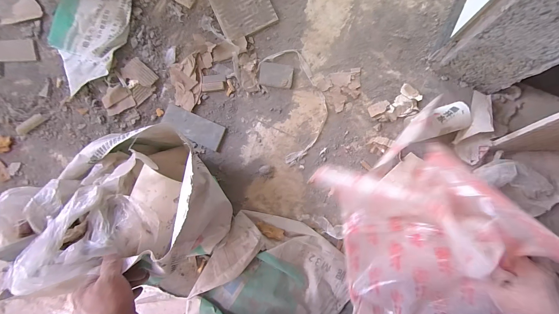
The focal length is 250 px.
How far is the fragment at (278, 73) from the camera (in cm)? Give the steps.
Endpoints: (259, 73), (293, 77)
Physical size ≈ 8.5 cm
Apparent size = sqrt((293 - 259)^2 + (77 - 73)^2) = 34 px
Distance from the camera = focal length * physical size / apparent size = 250 * 8.5 / 34 = 62.5 cm
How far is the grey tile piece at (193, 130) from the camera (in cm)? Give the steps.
Endpoints: (163, 115), (221, 140)
Physical size ≈ 16.4 cm
Apparent size = sqrt((221 - 163)^2 + (140 - 115)^2) = 63 px
Distance from the camera = focal length * physical size / apparent size = 250 * 16.4 / 63 = 65.1 cm
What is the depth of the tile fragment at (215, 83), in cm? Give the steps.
Endpoints: (201, 80), (225, 80)
Physical size ≈ 6.2 cm
Apparent size = 225 - 201 = 24 px
Distance from the camera = focal length * physical size / apparent size = 250 * 6.2 / 24 = 64.6 cm
